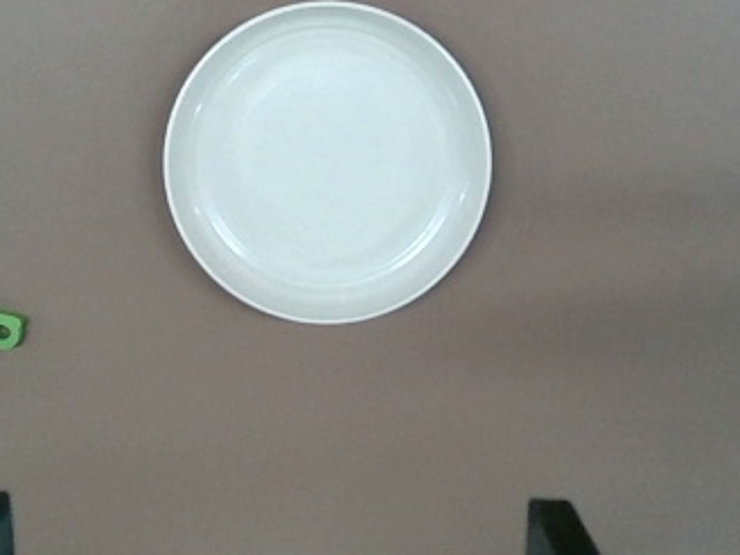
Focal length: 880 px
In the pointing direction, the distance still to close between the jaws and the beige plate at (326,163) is 39 centimeters.
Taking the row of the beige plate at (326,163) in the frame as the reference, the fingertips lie below it.
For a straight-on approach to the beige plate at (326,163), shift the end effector 1 centimeter right and 4 centimeters up.
